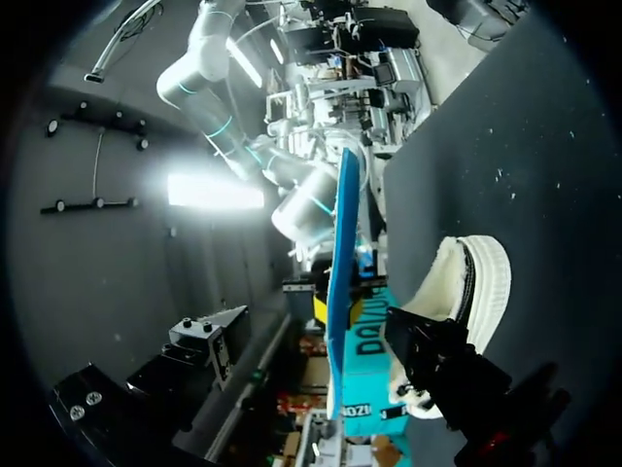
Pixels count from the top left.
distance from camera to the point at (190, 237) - 2.8 meters
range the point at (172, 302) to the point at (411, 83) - 3.8 meters
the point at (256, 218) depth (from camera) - 4.8 meters
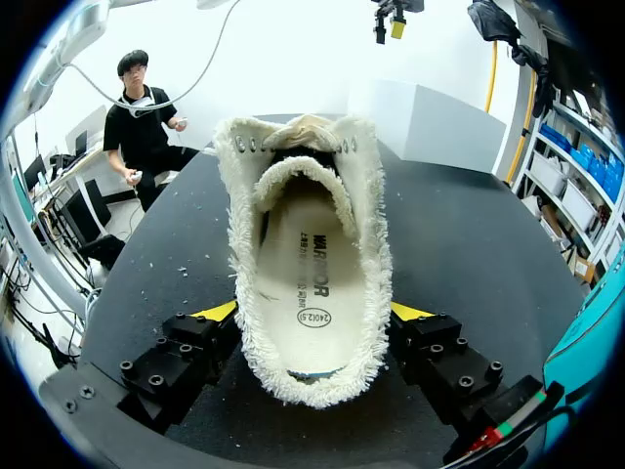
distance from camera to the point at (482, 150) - 0.3 meters
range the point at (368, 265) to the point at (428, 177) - 0.3 meters
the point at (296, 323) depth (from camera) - 0.1 meters
